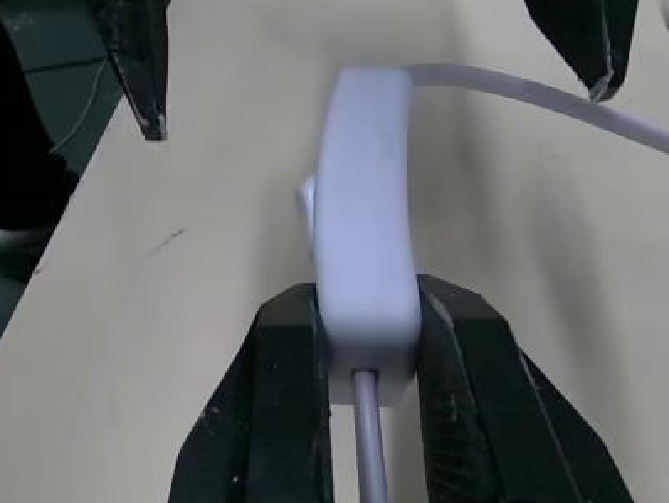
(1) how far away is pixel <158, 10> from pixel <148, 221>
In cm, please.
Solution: 13.4
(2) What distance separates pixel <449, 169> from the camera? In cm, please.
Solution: 23.8
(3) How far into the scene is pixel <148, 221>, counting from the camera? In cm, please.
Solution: 22.9
